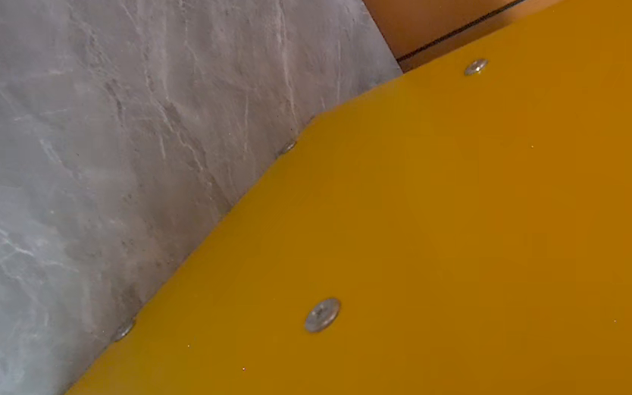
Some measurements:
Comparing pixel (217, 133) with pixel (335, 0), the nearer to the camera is pixel (217, 133).
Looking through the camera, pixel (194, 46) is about 11.6 inches away.
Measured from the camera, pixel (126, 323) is 9.6 inches away.
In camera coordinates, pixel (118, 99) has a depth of 10.5 inches.
